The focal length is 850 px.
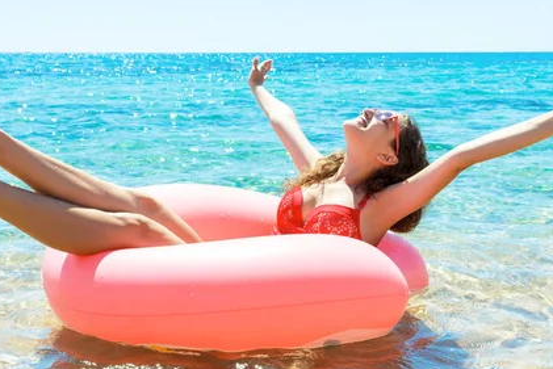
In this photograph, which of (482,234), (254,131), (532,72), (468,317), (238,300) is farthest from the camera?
(532,72)

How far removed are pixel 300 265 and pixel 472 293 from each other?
1.72 m

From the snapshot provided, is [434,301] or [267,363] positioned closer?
[267,363]

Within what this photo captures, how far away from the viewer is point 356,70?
4544 cm

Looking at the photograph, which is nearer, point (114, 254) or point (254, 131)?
point (114, 254)

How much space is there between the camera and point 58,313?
12.0ft

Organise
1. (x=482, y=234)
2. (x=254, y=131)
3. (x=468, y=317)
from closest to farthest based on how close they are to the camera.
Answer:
(x=468, y=317)
(x=482, y=234)
(x=254, y=131)

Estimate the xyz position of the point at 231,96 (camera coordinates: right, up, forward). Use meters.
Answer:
(-1.18, 2.32, 22.44)

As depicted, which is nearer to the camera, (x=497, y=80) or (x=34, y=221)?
(x=34, y=221)

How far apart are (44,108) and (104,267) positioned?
15375mm

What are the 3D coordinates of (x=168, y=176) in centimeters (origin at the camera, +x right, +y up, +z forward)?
(-110, 8, 873)

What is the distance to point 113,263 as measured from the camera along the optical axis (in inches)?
135

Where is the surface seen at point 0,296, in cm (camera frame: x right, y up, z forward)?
(-148, -60, 457)

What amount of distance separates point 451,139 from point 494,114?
4982 millimetres

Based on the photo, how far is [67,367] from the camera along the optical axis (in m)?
3.57

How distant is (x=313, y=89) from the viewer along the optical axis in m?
26.0

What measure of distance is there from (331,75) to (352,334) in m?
35.1

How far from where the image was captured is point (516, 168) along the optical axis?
30.2ft

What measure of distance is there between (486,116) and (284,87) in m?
11.9

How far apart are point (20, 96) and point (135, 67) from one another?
31298 millimetres

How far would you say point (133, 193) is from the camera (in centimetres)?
371

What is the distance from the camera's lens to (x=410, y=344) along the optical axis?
395 cm

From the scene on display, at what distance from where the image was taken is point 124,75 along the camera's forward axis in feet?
128
